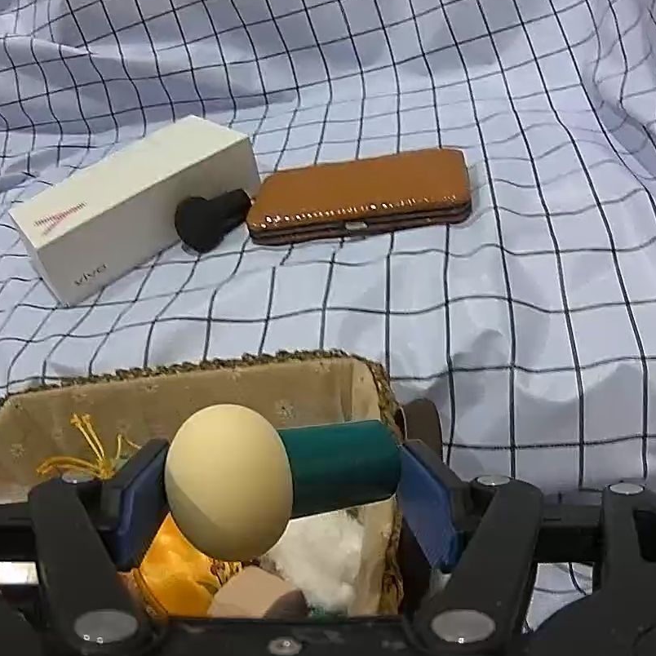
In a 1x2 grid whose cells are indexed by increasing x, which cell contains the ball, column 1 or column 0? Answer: Column 0.
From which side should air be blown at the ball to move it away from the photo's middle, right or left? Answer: Right.
